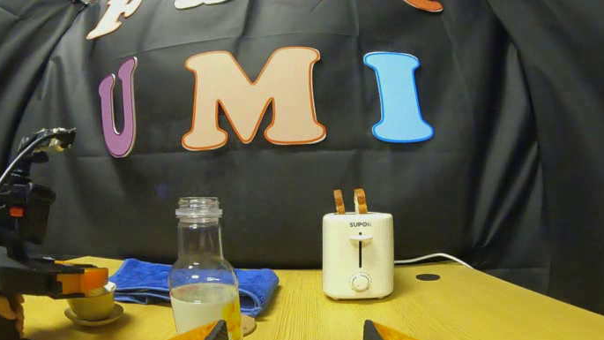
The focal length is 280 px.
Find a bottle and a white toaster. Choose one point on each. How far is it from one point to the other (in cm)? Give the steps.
Bottle: pixel (202, 274), depth ≈ 21.0 cm
White toaster: pixel (355, 231), depth ≈ 44.5 cm
Offset across the image ≈ 16.5 cm
Depth offset = 44.5 - 21.0 = 23.5 cm
Distance = √(offset across the image² + depth offset²) = √(16.5² + 23.5²) = 28.7 cm
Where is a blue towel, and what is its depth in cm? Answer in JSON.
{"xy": [144, 275], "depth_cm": 50.0}
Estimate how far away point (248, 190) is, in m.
0.68
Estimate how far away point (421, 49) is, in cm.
64.4
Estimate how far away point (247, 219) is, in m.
0.69
